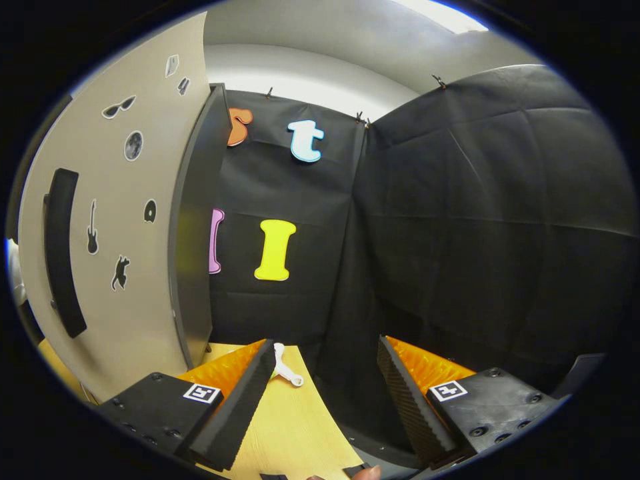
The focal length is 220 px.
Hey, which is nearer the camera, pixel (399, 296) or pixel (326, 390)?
pixel (399, 296)

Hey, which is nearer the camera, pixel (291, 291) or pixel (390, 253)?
pixel (390, 253)

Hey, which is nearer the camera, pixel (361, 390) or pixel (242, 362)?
pixel (242, 362)

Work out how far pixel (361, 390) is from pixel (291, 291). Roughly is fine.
0.70 m

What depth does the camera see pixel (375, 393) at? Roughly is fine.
0.70 m

